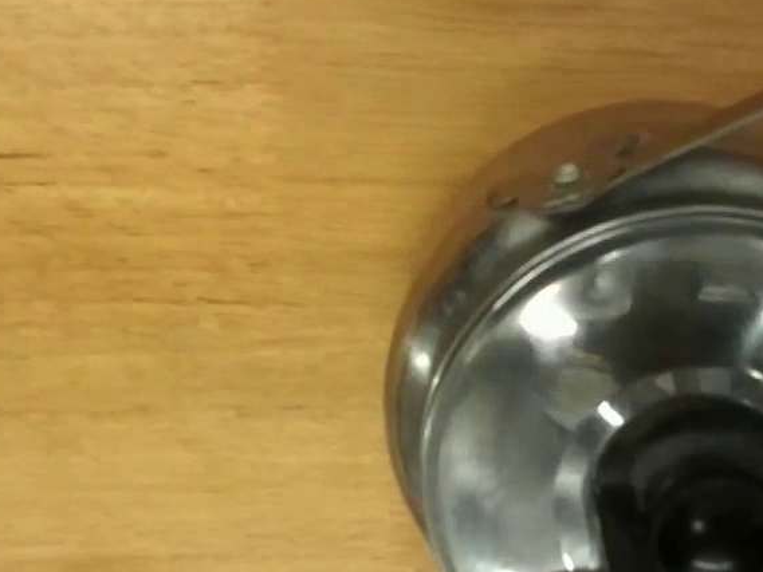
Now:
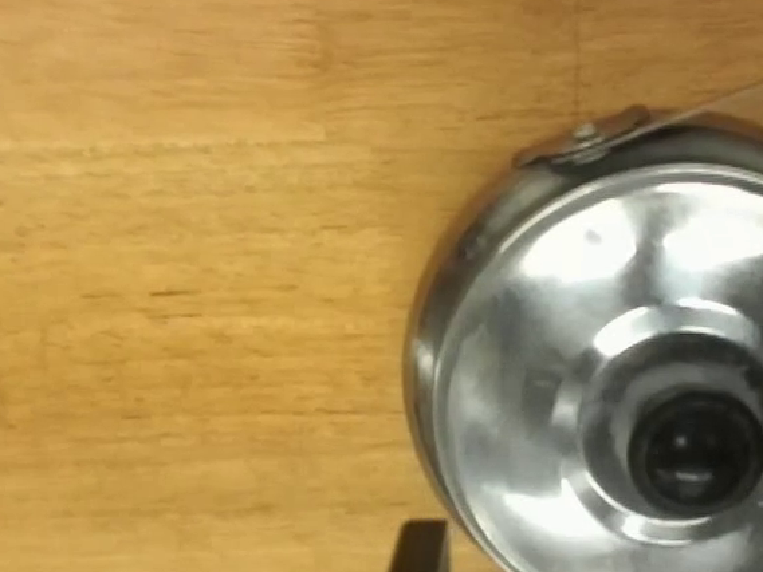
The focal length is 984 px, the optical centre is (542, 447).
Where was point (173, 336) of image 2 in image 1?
[23, 209]
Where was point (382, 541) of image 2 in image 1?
[281, 450]
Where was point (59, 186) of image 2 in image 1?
out of view
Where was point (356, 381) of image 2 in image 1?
[241, 266]
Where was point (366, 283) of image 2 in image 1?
[249, 151]
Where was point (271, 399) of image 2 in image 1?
[143, 286]
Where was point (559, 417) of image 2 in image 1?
moved
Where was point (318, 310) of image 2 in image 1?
[193, 182]
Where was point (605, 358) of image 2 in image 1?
moved
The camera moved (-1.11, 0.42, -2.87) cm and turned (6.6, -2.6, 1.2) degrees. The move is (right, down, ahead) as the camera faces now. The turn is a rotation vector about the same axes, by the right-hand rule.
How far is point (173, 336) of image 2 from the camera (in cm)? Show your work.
Match in image 1: (23, 209)
Lens distortion: small
Without the rotation = (23, 209) rotated by (-6.6, 2.6, -1.2) degrees = (85, 340)
Shift in x = 85 - 173 = -88 px
Pixels from centre = 85 - 542 = -457 px
Depth = (focal length · move right - pixels from centre · move ahead) / shift = (984 · (-1.11) - (-457) · (-2.87)) / (-88) = (-1092.24 - 1311.59) / (-88) = -2403.83 / (-88) = 27.3 cm
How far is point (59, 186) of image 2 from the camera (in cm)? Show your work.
Match in image 1: out of view, so can't triangulate
Depth ≈ 25.7 cm
